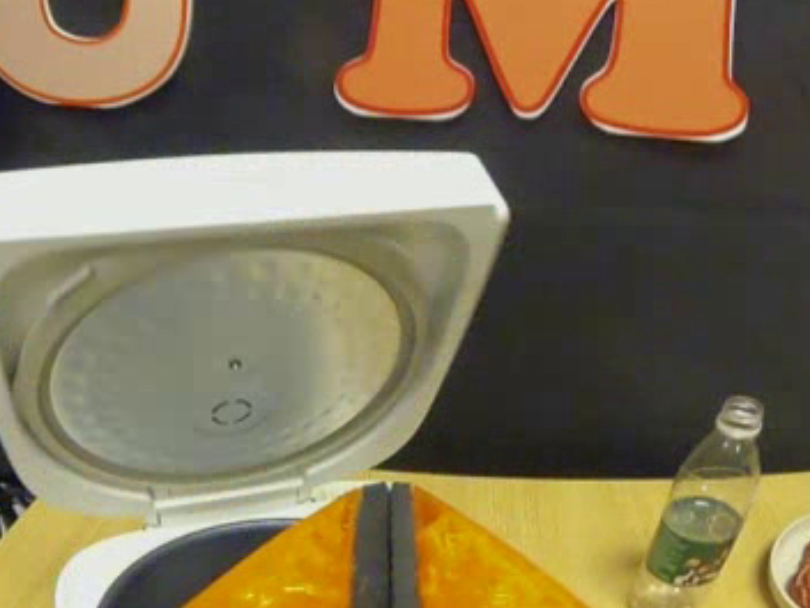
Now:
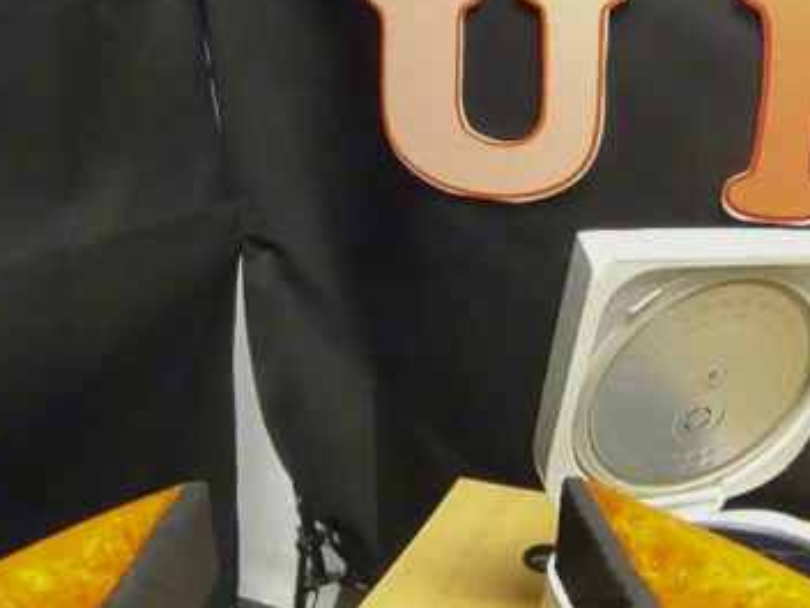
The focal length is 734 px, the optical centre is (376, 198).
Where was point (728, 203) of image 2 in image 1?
[342, 95]
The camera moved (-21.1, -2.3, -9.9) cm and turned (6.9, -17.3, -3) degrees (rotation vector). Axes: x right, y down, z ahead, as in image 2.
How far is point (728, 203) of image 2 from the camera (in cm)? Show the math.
In image 1: (342, 95)
Lens distortion: too large to triangulate
Depth by eye ≈ 71.1 cm
